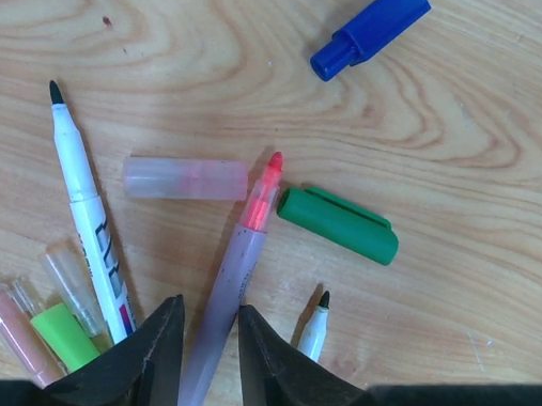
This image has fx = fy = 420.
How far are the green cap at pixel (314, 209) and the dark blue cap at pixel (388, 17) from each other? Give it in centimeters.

5.8 centimeters

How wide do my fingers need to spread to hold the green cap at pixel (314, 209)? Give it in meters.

About 0.014 meters, judging by the image.

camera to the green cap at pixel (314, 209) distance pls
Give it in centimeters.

It's roughly 13.5 centimeters from the lens.

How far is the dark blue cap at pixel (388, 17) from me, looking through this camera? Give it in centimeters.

About 11.6 centimeters.

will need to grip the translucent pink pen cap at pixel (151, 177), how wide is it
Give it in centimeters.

I'd put it at 1.2 centimeters.

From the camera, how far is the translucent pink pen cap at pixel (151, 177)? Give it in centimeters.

Approximately 13.2 centimeters.

